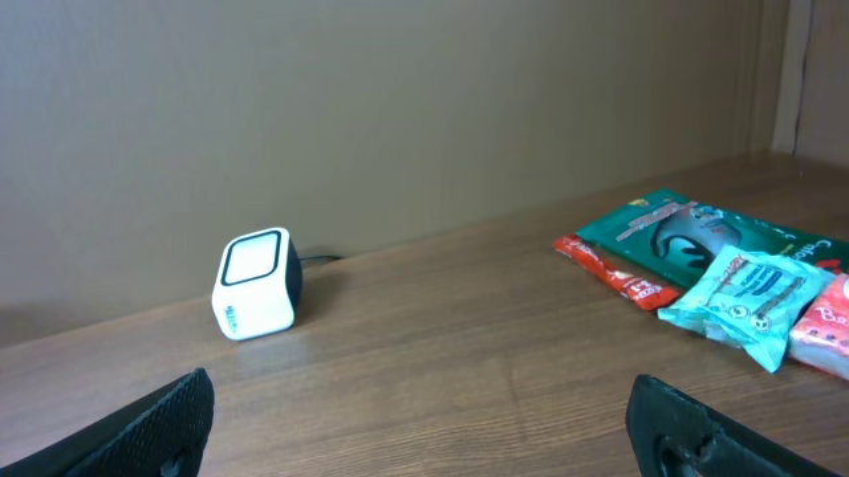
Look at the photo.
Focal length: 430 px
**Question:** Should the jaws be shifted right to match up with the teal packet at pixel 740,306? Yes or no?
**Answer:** Yes

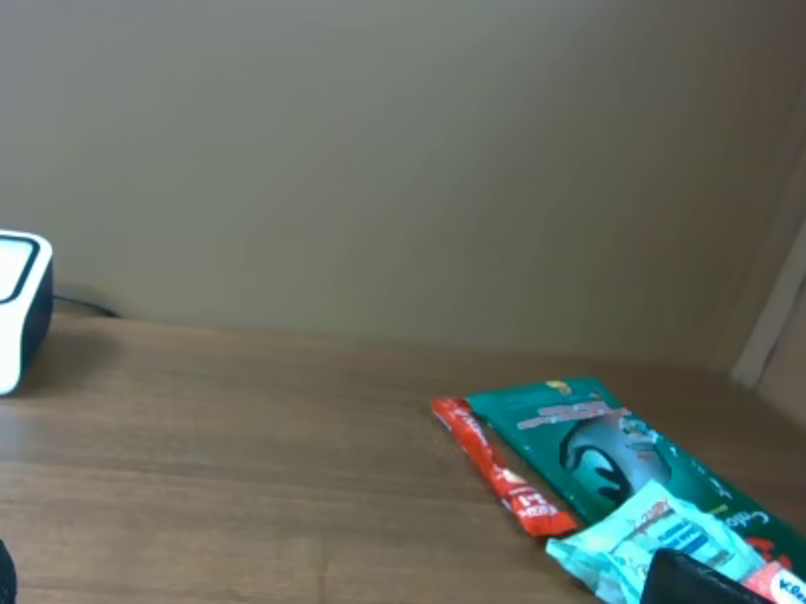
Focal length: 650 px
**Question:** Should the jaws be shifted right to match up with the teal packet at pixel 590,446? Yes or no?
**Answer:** Yes

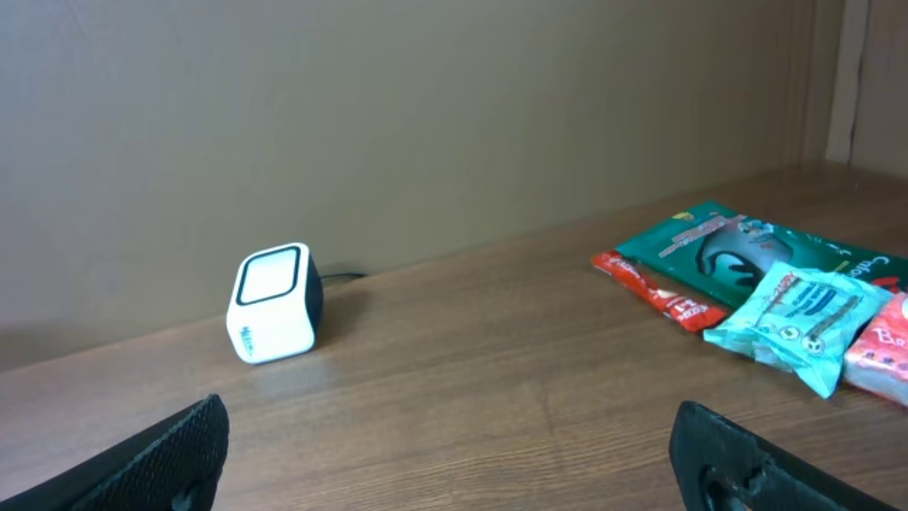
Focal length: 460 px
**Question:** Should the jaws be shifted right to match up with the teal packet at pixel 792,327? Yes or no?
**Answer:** Yes

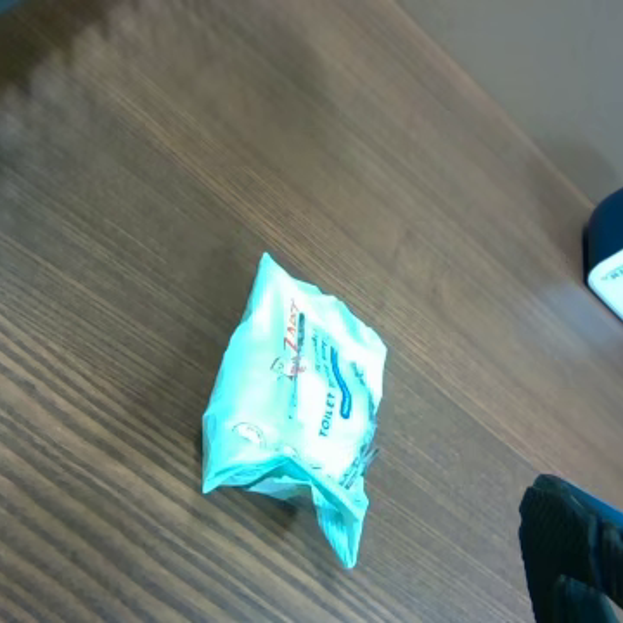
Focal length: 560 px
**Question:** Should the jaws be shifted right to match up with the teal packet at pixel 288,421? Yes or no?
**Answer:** Yes

